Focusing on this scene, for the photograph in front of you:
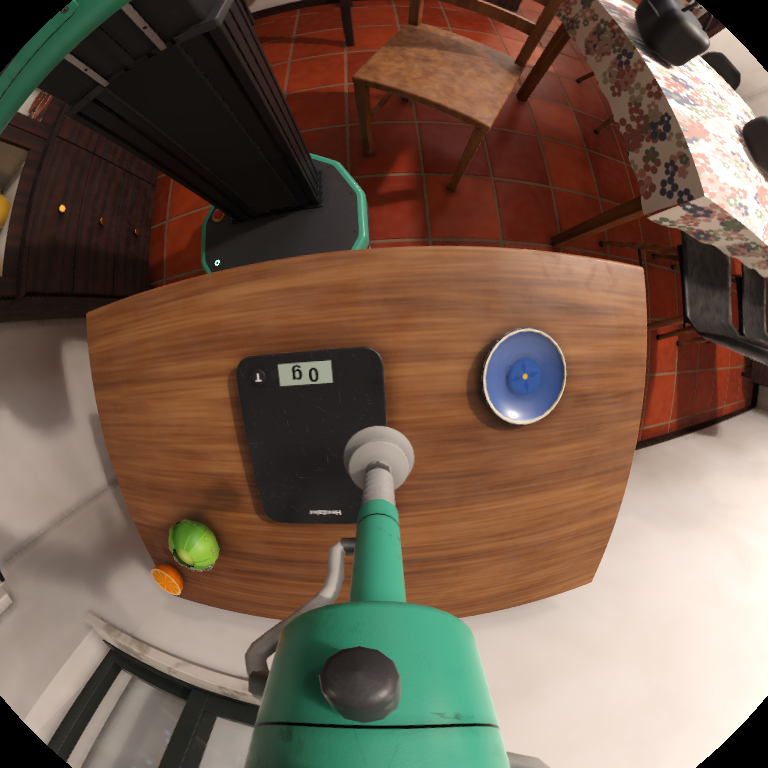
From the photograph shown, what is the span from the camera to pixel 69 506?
70.9 cm

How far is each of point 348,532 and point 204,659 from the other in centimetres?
49.8

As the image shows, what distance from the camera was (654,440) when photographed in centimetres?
111.5

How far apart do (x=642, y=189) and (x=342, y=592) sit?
1092mm

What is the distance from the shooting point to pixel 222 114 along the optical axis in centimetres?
28.6

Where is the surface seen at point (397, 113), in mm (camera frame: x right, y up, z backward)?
(57, 1136, -886)

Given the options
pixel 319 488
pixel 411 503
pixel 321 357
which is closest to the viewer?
pixel 321 357

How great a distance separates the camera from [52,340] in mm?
708

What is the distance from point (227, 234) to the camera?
29.75 inches

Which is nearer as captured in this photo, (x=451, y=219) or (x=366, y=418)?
(x=366, y=418)

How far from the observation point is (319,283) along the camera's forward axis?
31.3 cm

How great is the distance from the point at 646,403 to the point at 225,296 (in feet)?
5.78

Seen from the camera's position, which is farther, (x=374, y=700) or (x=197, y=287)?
(x=197, y=287)

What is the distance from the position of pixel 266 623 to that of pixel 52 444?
121.2 cm

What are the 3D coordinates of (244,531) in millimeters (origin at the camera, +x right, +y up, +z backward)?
(-209, -221, -375)

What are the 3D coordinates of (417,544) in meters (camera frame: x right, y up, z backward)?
(0.047, -0.226, -0.376)

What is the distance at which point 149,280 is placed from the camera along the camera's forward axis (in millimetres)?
1007

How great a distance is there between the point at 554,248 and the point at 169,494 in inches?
55.87

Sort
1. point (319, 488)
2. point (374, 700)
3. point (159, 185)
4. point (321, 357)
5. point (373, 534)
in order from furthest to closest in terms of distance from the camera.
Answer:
point (159, 185)
point (319, 488)
point (321, 357)
point (373, 534)
point (374, 700)

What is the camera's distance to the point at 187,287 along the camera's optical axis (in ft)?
1.02

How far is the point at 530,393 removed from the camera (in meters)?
0.33

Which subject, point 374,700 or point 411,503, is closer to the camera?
point 374,700

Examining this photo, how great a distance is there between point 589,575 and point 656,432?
1.34 m
